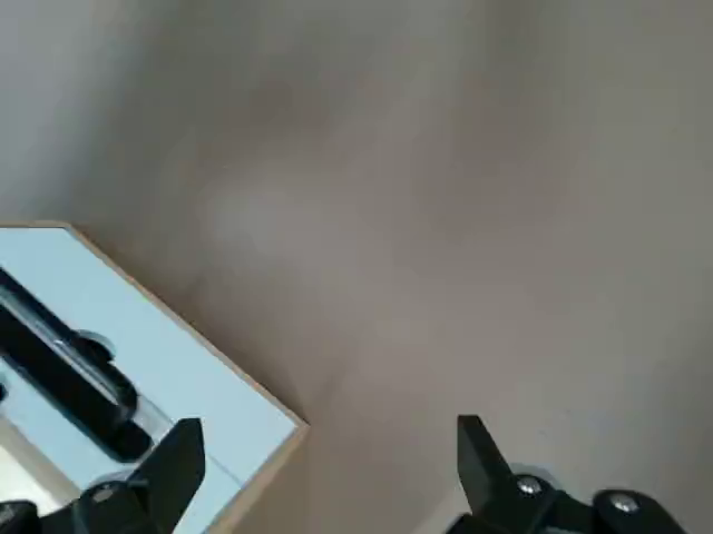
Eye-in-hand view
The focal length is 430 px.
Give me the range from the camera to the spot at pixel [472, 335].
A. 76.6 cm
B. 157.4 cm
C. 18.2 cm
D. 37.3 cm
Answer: D. 37.3 cm
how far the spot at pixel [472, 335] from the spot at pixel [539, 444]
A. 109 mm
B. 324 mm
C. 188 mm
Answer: A. 109 mm
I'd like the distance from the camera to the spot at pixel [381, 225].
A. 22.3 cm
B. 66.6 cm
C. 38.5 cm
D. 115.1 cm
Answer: C. 38.5 cm
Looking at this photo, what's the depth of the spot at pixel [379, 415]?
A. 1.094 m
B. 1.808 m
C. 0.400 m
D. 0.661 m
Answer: C. 0.400 m
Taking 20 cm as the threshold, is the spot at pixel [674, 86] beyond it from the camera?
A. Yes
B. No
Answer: A. Yes
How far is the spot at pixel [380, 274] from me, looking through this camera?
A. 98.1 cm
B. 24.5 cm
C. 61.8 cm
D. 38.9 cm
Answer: D. 38.9 cm
